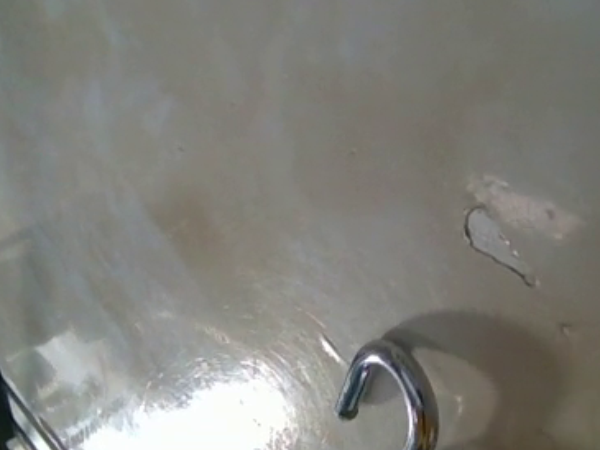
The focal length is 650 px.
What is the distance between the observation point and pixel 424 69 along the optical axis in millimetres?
81

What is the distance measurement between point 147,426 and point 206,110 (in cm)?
11.9

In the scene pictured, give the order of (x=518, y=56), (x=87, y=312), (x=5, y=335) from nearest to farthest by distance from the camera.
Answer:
(x=518, y=56) < (x=87, y=312) < (x=5, y=335)

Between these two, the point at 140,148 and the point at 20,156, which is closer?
the point at 140,148

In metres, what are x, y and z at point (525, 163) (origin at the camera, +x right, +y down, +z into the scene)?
(0.026, -0.007, 0.073)

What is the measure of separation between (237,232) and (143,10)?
46 mm

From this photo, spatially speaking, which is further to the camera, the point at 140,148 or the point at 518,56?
the point at 140,148

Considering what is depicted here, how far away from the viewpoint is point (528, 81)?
2.76 inches

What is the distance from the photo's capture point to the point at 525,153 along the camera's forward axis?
7.3 centimetres

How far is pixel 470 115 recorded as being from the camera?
7.7 cm

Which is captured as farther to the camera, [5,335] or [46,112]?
[5,335]

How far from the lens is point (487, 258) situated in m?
0.08

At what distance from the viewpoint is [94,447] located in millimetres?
257

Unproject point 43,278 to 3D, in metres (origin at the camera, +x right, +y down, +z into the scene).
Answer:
(-0.088, 0.019, 0.234)

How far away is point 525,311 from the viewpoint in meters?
0.08

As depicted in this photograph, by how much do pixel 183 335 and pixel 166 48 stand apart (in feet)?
0.23

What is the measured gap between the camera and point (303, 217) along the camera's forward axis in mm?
110

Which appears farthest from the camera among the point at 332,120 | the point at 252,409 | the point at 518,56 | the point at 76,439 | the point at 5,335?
the point at 5,335

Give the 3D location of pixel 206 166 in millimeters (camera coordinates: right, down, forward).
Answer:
(-18, -11, 128)

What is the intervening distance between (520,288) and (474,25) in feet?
0.11

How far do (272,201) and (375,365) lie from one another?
0.03 m

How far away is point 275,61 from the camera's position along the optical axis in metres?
0.10

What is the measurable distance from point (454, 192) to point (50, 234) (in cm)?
16.4
